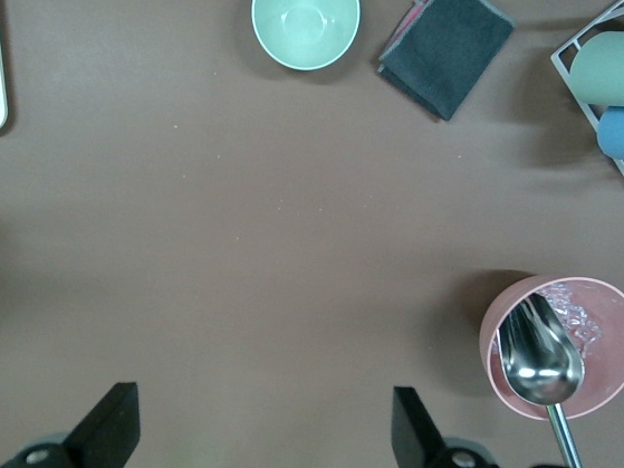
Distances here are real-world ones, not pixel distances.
Between point (538,35) and point (474,293), the distance is 0.347 m.
From the viewpoint of this photo, point (334,230) is 0.590 m away.
The estimated distance from point (526,187) to point (334,230) is 0.267 m.
